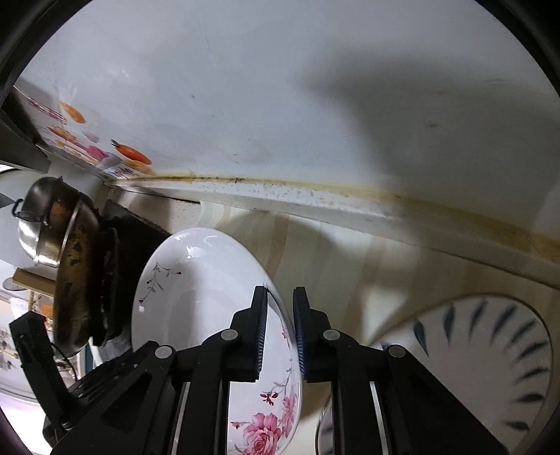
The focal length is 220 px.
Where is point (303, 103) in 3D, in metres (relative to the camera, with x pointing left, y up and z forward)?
(-0.009, 0.052, 0.072)

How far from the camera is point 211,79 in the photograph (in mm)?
70

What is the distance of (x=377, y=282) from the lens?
0.14m

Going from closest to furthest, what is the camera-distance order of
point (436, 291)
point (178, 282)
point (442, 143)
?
point (442, 143)
point (436, 291)
point (178, 282)

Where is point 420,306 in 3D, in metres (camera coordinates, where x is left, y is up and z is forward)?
(-0.097, -0.048, 0.120)

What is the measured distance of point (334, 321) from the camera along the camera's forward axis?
0.490 feet

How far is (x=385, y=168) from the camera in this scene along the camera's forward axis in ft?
0.30

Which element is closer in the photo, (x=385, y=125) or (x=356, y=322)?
(x=385, y=125)

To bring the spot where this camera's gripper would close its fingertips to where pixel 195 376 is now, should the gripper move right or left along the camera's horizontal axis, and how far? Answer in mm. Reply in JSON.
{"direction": "left", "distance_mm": 27}

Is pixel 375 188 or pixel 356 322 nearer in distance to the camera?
pixel 375 188

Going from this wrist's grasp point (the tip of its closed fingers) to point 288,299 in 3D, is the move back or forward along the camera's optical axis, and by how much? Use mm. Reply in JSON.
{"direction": "forward", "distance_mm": 45}

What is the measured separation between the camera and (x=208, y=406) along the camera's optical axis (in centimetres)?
4.2

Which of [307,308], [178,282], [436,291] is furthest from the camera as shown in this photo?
[178,282]

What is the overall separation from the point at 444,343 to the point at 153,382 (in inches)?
6.45

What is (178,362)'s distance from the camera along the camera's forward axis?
0.06 metres

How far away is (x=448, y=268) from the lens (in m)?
0.12

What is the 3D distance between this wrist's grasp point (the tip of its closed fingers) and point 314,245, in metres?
0.06

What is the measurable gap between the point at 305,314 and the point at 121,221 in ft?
1.80

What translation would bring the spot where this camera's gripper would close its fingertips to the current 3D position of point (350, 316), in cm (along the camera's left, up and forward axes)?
(-5.0, -2.2, 1.5)

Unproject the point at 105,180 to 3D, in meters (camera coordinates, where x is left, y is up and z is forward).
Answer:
(0.711, 0.230, 0.647)

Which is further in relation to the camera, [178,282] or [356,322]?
[178,282]

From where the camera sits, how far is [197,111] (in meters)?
0.10

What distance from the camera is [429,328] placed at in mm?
112

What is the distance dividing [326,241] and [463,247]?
106mm

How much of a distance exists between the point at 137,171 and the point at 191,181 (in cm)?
15.8

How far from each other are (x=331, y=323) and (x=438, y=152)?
5.23 inches

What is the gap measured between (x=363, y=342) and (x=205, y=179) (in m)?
0.21
